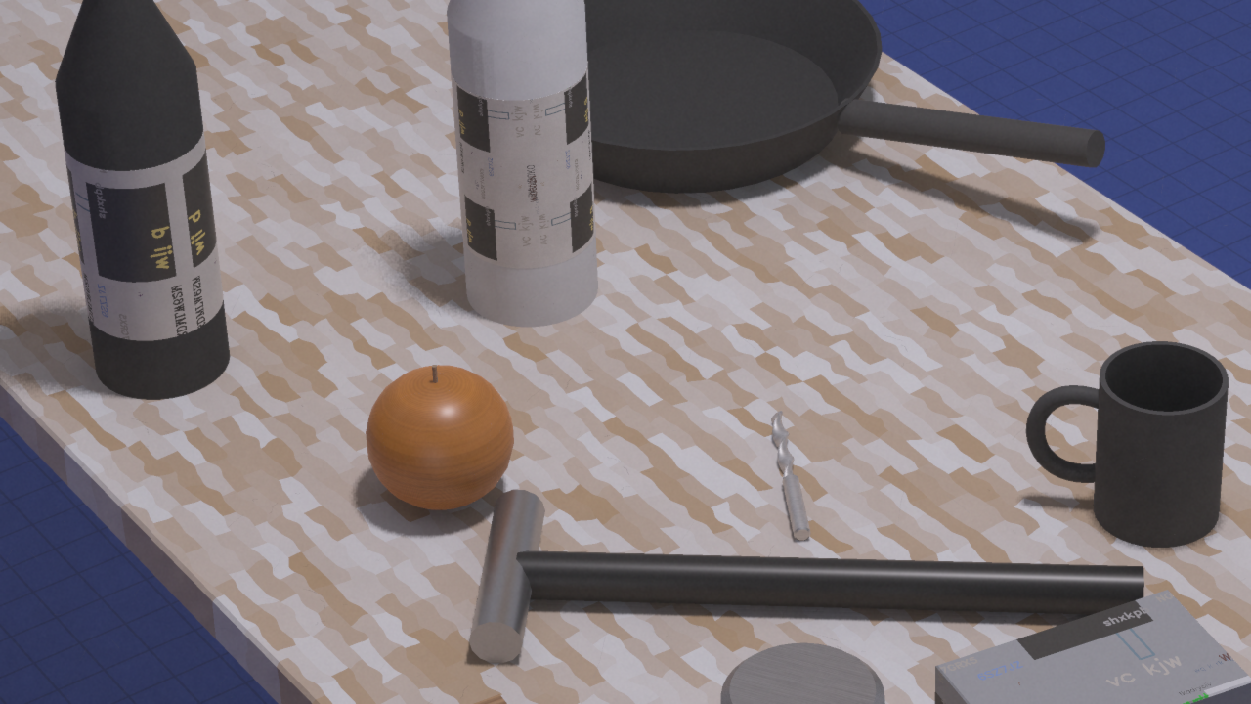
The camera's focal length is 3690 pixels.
Question: Looking at this photo, is the pan @ <762, 95> farther from the camera than the mug @ <1148, 442>?
Answer: yes

Question: Say which is more distant from the camera: the point at <874, 39> or the hammer @ <760, 581>.
Answer: the point at <874, 39>

Question: What distance is the point at <358, 615> from the camera at?
Answer: about 1.89 metres

Question: What distance separates the point at <323, 509> from the camera?
Answer: about 1.97 metres

Question: distance from camera to the point at <1192, 373>?
Answer: about 1.92 metres

